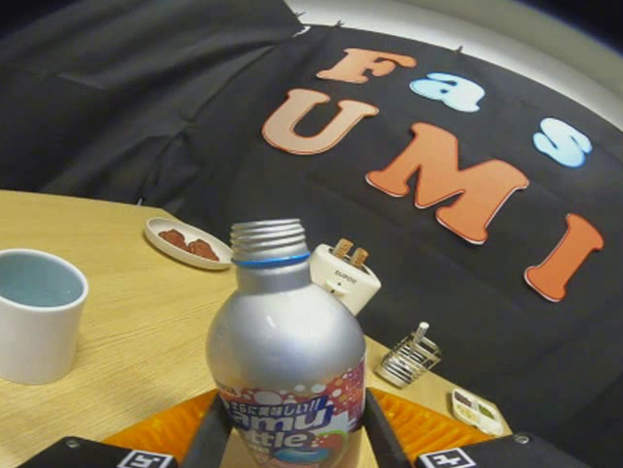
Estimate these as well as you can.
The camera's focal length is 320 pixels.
[request] Ranking the cup at pixel x=23, y=314 and the orange coaster at pixel x=163, y=427 by distance from the camera, which comes out farther? Reply in plain English.
[reply] The cup is deeper.
[request] The point at x=447, y=216 — depth? Reply in plain English.
[reply] That's 75.5 cm.
[request] 20 cm: is the uncapped bottle at pixel x=287, y=349 farther than that from the camera? Write 1 for yes and 0 for no.
[reply] 0
[request] Is the point at x=489, y=222 or is the point at x=330, y=202 the farther one from the camera? Reply in plain English.
[reply] It would be the point at x=330, y=202.
[request] Give me the depth of the point at x=135, y=431. Reply in plain English.
[reply] It's about 8.3 cm away.
[request] Tell me the distance between the camera and the point at x=27, y=243. Reply in plain English.
[reply] Approximately 29.2 cm.
